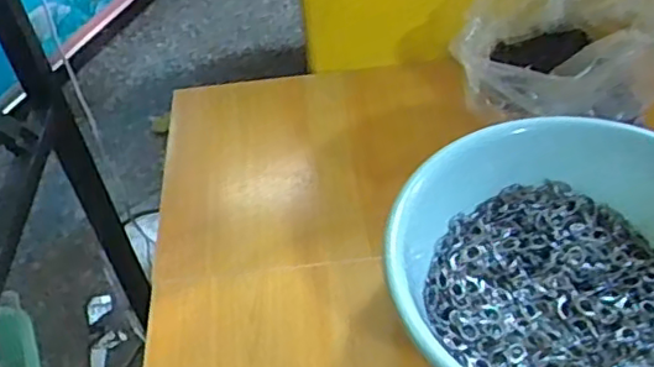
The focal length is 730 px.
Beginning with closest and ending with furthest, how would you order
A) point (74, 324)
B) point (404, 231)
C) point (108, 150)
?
point (404, 231) < point (74, 324) < point (108, 150)

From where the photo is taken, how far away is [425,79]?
0.834 m

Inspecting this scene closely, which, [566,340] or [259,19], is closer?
[566,340]

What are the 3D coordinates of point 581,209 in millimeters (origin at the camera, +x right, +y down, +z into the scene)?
(237, 24, 674)

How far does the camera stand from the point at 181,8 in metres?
2.057

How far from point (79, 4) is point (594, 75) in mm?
1344

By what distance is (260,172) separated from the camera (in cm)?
78.6

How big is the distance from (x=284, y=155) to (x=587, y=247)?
331mm

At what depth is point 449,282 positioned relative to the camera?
63.8cm

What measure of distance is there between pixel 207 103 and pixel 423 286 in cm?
37.3

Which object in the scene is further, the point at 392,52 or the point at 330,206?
the point at 392,52

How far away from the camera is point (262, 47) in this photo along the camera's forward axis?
5.998ft

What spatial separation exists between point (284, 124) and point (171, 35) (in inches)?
47.24

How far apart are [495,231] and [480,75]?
202 millimetres

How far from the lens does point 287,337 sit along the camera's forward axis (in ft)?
2.067

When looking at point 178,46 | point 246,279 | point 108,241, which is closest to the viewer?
point 246,279

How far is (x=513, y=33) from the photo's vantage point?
0.846m

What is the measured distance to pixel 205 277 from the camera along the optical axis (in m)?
0.692

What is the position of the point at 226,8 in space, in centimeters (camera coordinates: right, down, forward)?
(-27.6, -48.5, 200.9)

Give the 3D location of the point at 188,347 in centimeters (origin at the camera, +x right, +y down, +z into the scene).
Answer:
(-12.0, 14.3, 63.5)

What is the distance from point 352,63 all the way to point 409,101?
0.086 meters

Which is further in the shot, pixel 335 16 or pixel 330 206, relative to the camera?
pixel 335 16

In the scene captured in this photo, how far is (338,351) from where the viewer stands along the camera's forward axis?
0.617 meters
